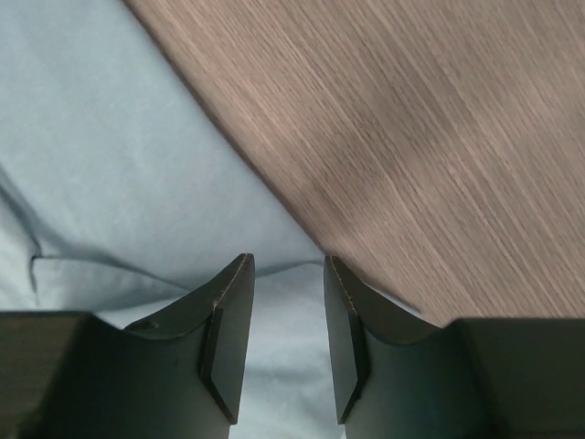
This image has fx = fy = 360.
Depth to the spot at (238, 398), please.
In this image, the depth of the spot at (238, 398) is roughly 11.2 centimetres.
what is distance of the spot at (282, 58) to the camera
The camera is separated from the spot at (282, 58) by 18.6 centimetres.
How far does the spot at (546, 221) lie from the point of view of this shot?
In camera coordinates, the spot at (546, 221) has a depth of 20.6 centimetres.
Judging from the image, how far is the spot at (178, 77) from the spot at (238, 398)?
The 3D distance between the spot at (178, 77) and the spot at (238, 398) comes to 15.9 centimetres.
